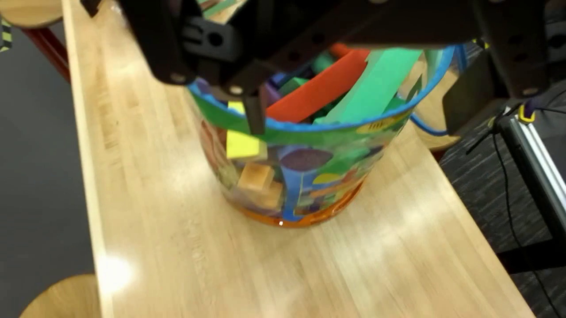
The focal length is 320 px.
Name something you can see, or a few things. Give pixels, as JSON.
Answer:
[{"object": "teal block", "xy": [376, 90]}, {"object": "long red block", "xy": [316, 90]}]

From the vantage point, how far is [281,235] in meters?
0.334
